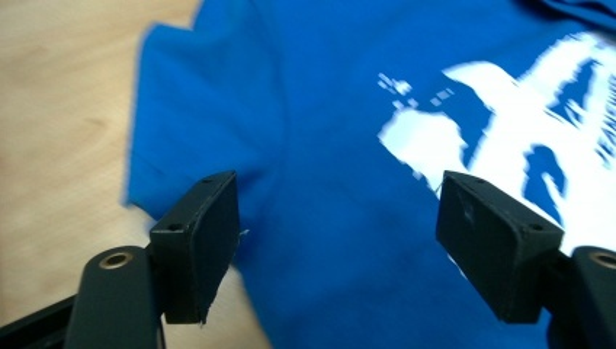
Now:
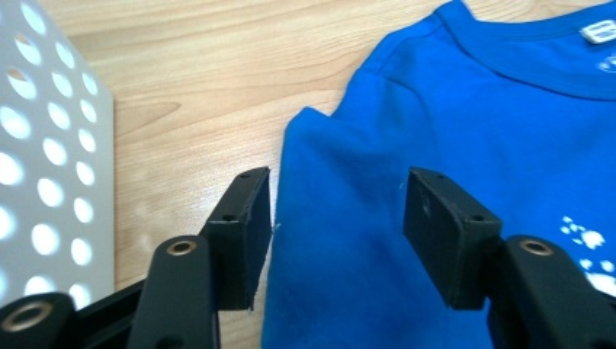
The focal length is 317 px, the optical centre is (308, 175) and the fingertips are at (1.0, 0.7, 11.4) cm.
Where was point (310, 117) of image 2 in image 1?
[164, 34]
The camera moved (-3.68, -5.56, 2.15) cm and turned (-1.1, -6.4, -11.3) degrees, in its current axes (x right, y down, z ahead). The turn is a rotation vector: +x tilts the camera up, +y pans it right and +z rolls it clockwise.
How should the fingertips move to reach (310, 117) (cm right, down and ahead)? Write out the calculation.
Match in image 1: (164, 34)
Lens distortion: small
Without the rotation = (164, 34) rotated by (1.1, 6.4, 11.3) degrees = (233, 11)
Shift in y = 11 − 117 = -106 px
Pixels from centre = 11 − 175 = -164 px
Depth = (focal length × move down − pixels from centre × move ahead) / shift = (317 × (-5.56) − (-164) × 2.15) / (-106) = (-1762.52 − (-352.6)) / (-106) = -1409.92 / (-106) = 13.3 cm
Right of the camera = (x − centre x) × depth / focal length = (310 − 308) × 13.3 / 317 = 0.1 cm
Down from the camera = (y − centre y) × depth / focal length = (117 − 175) × 13.3 / 317 = -2.4 cm
Offset = (right, down, depth) − fingertips = (0.1, -2.4, 13.3) − (1.0, 0.7, 11.4) = (-0.9, -3.1, 1.9) cm
Would closing now pinch that exact spot? no
